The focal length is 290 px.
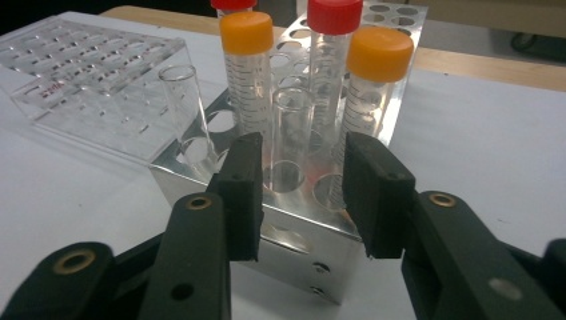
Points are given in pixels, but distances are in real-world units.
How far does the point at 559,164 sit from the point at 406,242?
0.230 meters

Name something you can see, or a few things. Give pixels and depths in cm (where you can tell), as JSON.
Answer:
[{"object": "orange-capped tubes", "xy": [250, 74], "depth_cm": 11.9}, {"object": "uncapped glass tube", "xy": [290, 140]}, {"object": "metal rack", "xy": [314, 246], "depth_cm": 12.2}]

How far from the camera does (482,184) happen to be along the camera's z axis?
0.210m

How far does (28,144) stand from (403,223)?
32.2 cm

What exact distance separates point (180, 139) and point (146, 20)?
1.565 ft

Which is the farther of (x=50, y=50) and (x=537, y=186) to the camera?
(x=50, y=50)

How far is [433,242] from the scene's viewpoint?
0.062m

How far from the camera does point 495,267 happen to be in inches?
2.09

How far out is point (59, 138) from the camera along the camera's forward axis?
0.265 metres

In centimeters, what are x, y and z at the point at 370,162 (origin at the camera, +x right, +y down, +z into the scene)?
(2.5, 0.0, 8.1)

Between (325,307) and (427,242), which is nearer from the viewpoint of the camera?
(427,242)

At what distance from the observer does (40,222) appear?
0.665 ft

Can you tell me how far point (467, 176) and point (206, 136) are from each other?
0.192 meters

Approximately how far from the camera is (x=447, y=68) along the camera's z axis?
358mm

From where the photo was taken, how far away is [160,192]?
8.54 inches

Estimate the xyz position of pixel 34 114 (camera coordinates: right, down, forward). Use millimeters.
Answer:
(-244, -46, 282)

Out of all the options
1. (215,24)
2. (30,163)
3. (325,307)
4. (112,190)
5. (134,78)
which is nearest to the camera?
(325,307)

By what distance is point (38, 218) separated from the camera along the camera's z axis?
0.673 feet
